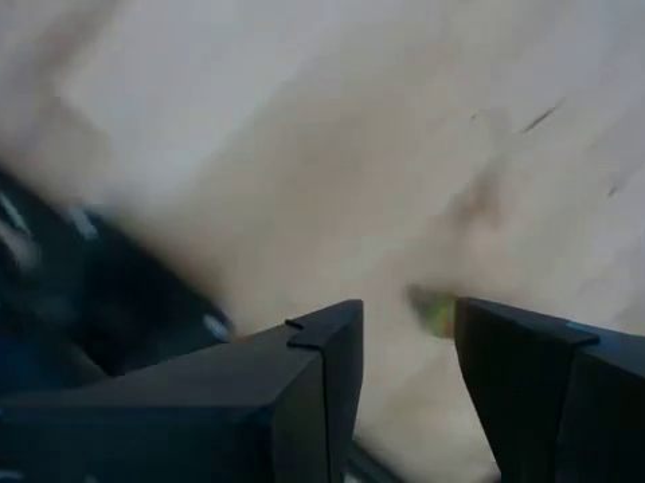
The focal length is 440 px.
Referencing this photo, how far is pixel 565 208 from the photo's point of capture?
1.093 ft

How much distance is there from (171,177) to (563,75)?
0.941 feet

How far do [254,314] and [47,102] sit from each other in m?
0.188

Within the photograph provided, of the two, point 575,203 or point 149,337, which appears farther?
point 575,203

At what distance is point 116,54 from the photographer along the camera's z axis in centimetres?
27.4

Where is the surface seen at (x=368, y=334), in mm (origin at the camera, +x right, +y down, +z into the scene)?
(38, 75, 346)

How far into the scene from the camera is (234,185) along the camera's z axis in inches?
11.93

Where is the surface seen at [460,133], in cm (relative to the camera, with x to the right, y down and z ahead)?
(10.0, -7.8, 30.8)

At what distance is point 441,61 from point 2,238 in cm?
30.3

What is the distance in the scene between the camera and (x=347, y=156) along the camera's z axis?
1.000 ft

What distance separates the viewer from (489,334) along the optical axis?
0.086 m

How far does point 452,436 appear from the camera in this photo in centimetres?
38.5

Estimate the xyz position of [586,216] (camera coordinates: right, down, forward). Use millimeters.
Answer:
(217, -21, 337)

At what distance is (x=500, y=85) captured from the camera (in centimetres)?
30.1

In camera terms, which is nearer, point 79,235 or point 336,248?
point 79,235

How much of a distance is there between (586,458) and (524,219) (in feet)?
1.006

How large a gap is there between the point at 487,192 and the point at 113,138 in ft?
0.855

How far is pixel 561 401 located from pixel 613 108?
13.34 inches

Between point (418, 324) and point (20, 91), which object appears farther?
point (418, 324)

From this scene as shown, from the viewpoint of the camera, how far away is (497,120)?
0.308m

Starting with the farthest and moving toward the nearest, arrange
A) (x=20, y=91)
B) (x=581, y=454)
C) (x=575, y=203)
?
(x=575, y=203) > (x=20, y=91) > (x=581, y=454)

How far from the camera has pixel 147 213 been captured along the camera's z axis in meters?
0.302

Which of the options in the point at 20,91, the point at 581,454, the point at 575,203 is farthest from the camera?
the point at 575,203
